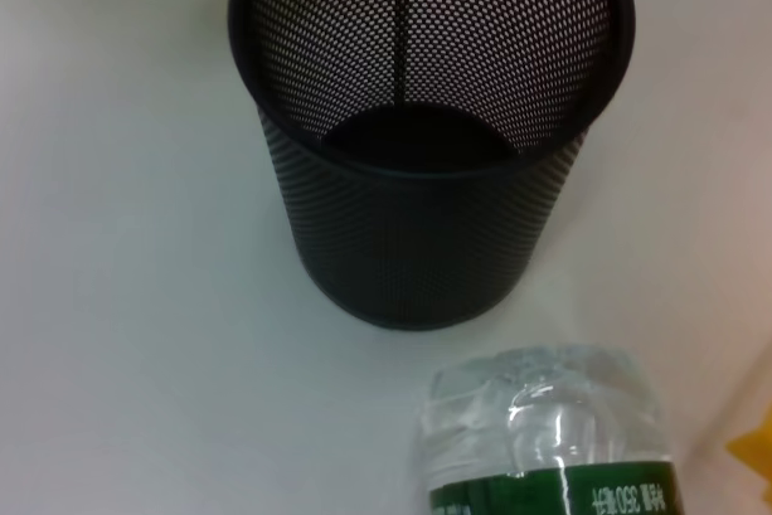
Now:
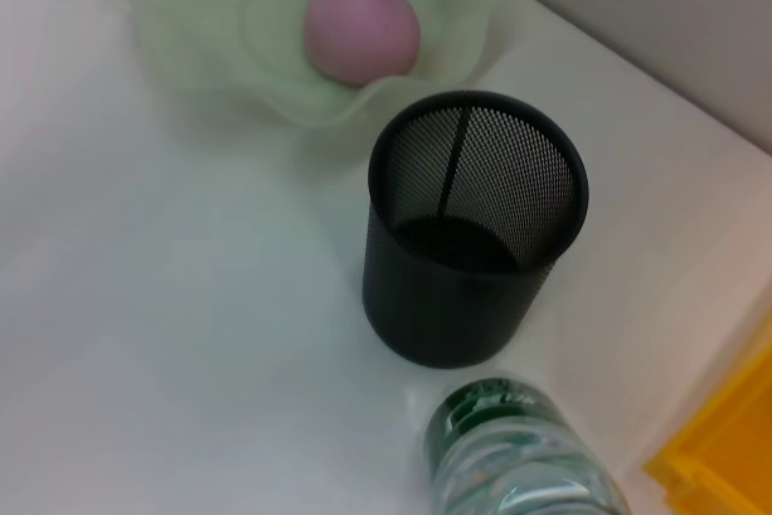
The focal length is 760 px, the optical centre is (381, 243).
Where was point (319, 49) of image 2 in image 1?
out of view
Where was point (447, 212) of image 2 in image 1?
[409, 96]
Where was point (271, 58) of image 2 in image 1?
out of view
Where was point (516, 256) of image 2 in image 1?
[519, 147]
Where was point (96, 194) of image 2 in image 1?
out of view
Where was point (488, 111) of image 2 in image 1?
out of view
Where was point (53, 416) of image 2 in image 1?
out of view
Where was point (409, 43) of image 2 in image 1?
out of view
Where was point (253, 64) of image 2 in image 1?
out of view
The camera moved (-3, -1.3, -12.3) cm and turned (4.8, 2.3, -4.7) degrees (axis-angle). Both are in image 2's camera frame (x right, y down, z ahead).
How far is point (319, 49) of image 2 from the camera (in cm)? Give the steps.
Same point in image 1: out of view, so can't triangulate
Depth: about 40.8 cm
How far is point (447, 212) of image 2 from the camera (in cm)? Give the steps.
Same point in image 1: (409, 96)
Lens distortion: small
With the camera's turn undone = (409, 96) rotated by (-4.8, -2.3, 4.7) degrees = (388, 163)
Parallax in x = 388 - 447 = -59 px
Pixels from centre = 388 - 381 = 7 px
Depth = (focal length * move right - pixels from centre * move ahead) / parallax = (760 * (-3) - 7 * (-12.3)) / (-59) = (-2280 - (-86.1)) / (-59) = -2193.9 / (-59) = 37.2 cm
